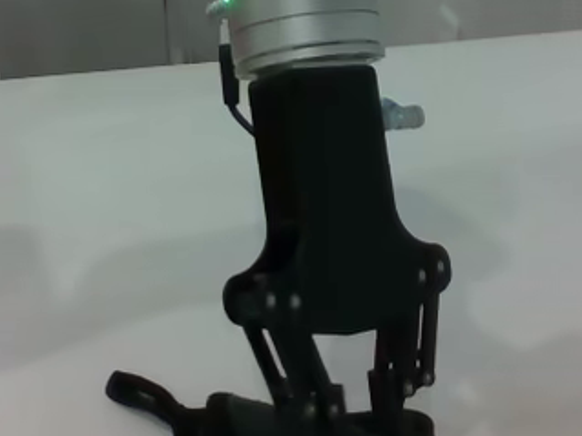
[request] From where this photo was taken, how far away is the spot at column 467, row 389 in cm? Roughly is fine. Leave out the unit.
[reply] 47
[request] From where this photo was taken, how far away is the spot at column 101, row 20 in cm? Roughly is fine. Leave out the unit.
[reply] 190
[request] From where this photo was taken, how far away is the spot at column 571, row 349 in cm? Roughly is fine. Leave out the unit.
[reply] 49
